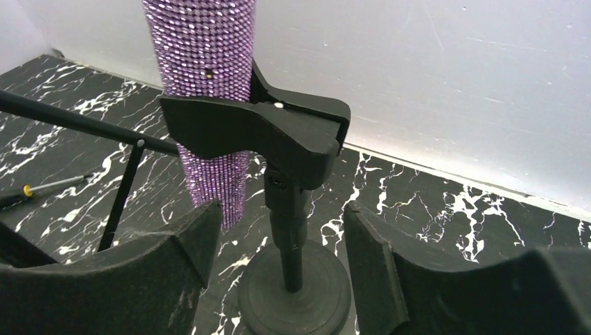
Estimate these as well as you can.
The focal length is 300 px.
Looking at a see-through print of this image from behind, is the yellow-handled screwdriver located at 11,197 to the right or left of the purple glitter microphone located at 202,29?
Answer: Right.
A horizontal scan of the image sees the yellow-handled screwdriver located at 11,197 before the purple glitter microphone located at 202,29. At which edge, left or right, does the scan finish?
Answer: Right.
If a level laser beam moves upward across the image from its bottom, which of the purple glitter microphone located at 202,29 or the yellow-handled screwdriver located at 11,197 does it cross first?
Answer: The yellow-handled screwdriver.
